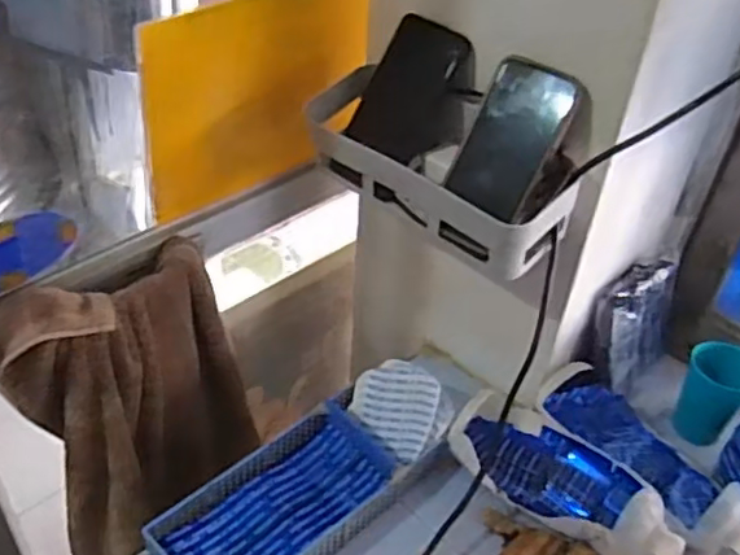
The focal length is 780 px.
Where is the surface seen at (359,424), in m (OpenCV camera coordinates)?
(-0.011, 0.155, 0.820)

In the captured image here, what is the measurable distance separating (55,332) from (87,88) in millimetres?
984

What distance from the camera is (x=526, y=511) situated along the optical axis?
2.495ft

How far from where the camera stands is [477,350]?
0.868 metres

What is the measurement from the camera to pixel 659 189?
82.5 cm

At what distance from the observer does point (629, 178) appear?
722mm

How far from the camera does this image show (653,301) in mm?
861

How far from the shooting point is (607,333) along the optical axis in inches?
33.04

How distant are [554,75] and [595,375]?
1.217 ft

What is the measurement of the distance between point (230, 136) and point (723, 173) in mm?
524

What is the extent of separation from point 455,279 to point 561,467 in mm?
223

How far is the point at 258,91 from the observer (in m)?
0.761

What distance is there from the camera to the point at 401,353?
3.399ft

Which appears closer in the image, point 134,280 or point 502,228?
point 502,228

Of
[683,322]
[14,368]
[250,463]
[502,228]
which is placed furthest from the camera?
[683,322]

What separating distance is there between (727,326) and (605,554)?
33.5 centimetres

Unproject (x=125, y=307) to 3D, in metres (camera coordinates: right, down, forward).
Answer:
(-0.229, 0.028, 0.728)

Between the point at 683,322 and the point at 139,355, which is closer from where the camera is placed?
the point at 139,355

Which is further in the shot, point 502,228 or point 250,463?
point 250,463

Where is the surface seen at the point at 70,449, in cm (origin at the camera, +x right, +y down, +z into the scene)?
(-30.7, 17.6, 80.1)

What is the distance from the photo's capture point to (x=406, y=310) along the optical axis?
982 millimetres

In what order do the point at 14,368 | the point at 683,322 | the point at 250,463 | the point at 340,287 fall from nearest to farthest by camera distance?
the point at 14,368 < the point at 250,463 < the point at 683,322 < the point at 340,287

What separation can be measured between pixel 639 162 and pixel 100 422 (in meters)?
0.573
